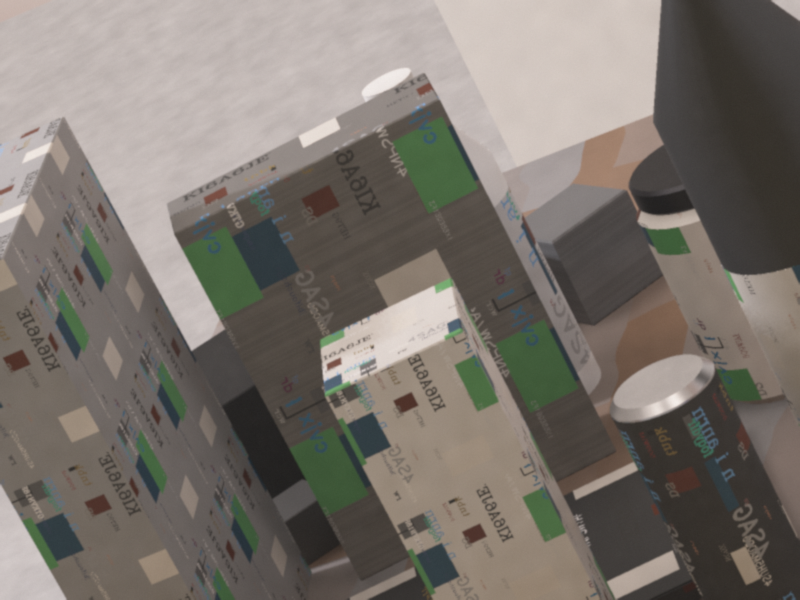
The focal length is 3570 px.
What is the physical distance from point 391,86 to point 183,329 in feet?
9.201

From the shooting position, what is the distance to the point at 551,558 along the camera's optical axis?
1640 mm

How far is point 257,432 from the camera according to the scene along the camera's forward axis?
203.0 centimetres

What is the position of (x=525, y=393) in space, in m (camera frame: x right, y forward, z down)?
(0.068, 1.921, 0.050)

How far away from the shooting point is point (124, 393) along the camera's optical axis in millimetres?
1797

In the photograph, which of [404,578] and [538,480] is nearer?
[538,480]

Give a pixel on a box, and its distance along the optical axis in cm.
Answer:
[356,257], 188.5 cm

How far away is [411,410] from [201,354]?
0.515 m

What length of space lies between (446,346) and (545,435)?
0.337 metres

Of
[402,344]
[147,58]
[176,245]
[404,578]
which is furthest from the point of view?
[147,58]

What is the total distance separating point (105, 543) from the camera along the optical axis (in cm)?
176.2

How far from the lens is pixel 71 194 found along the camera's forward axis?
184.3 centimetres

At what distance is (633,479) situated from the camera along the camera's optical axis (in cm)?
187.0

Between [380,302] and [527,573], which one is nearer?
[527,573]

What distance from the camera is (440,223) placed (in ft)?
6.185

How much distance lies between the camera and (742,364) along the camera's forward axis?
189.1cm

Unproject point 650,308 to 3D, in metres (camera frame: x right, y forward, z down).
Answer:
(0.147, 2.097, 0.005)

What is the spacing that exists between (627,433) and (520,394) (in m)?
0.285
